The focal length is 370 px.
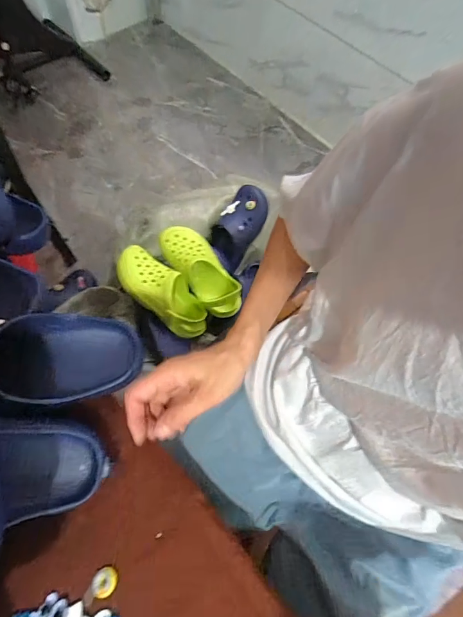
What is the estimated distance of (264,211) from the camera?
110.3 centimetres

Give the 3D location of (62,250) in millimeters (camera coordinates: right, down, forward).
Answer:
(-571, -199, 1235)

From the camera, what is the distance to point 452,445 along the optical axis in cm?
27.7

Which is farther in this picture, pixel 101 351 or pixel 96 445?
pixel 101 351

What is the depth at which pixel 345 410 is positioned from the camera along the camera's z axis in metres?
0.406

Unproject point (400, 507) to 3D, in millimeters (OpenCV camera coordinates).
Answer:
(195, 228, 441)

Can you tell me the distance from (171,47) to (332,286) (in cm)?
196.5

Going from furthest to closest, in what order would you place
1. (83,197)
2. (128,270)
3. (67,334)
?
(83,197) → (128,270) → (67,334)

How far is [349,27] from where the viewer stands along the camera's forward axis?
1.139m

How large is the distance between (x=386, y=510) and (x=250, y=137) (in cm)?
148.5

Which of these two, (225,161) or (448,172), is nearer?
(448,172)

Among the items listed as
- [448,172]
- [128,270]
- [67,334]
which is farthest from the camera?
[128,270]

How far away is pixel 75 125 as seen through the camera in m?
1.546

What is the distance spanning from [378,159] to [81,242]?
3.948ft

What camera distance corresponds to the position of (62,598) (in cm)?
39.0

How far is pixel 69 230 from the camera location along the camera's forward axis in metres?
1.269

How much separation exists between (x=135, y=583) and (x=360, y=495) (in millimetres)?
269

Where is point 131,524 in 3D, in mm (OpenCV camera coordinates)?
(-111, 237, 421)

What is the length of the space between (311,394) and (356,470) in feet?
0.326

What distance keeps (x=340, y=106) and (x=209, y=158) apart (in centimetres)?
53.9

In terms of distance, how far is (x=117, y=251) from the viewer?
1.138m

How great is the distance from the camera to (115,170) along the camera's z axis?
4.795 ft

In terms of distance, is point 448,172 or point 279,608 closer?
point 448,172
